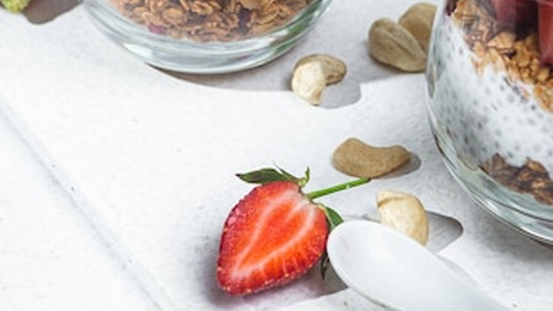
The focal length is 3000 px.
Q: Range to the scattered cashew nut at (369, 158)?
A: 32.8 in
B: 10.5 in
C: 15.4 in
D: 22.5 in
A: A
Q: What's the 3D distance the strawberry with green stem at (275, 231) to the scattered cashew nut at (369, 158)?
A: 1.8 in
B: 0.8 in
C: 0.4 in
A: A
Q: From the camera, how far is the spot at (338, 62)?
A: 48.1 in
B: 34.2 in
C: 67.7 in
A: B
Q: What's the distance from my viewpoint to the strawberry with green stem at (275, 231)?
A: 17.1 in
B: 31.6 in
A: B
